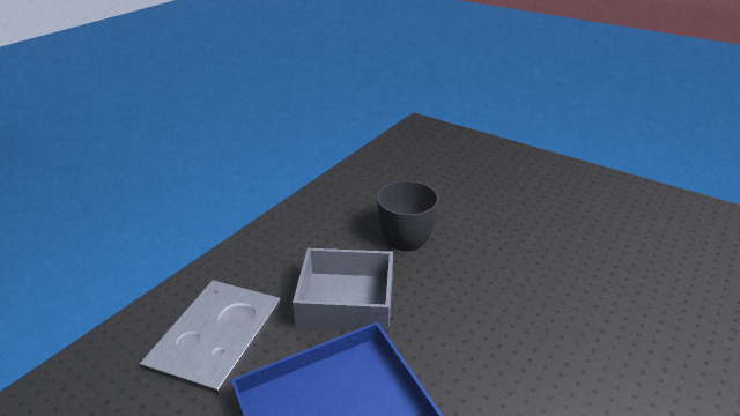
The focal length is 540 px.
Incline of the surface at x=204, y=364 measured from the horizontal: 0°
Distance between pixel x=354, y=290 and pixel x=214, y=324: 168mm
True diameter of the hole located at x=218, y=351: 13mm
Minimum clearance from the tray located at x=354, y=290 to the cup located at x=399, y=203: 41mm
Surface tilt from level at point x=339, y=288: 0°
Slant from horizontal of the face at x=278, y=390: 0°
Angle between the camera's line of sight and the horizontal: 35°
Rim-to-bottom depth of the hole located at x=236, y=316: 4mm
